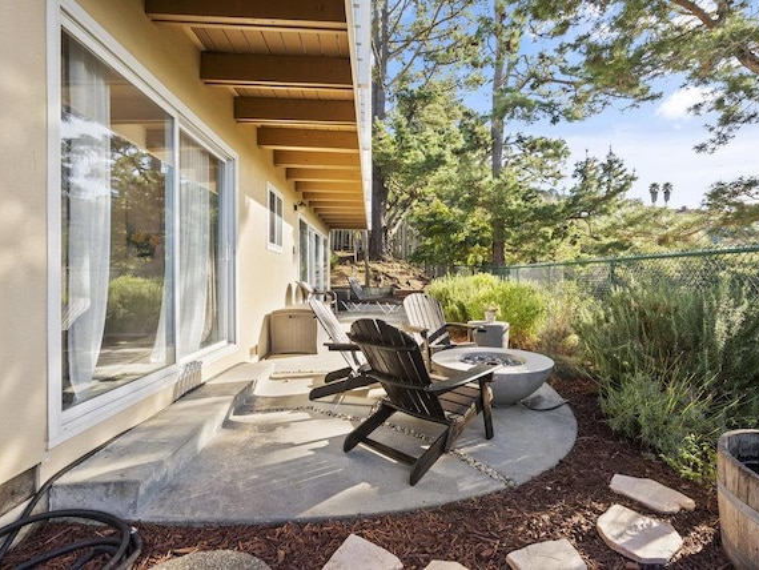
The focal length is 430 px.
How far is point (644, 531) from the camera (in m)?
1.803
